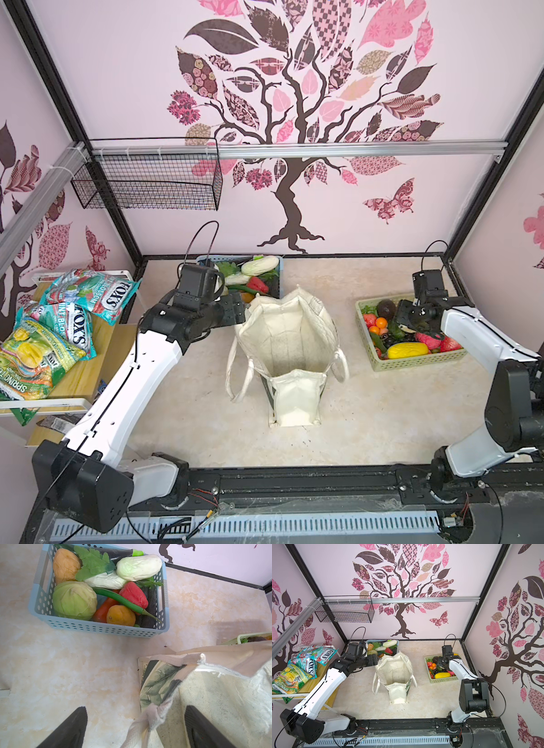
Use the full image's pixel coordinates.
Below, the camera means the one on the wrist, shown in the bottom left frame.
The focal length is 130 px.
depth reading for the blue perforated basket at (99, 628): 30.0 cm
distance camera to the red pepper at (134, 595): 30.9 cm
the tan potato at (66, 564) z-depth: 27.9 cm
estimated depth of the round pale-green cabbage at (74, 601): 25.5 cm
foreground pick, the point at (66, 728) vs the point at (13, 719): the point at (66, 728)
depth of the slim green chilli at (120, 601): 30.4 cm
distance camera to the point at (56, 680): 28.9 cm
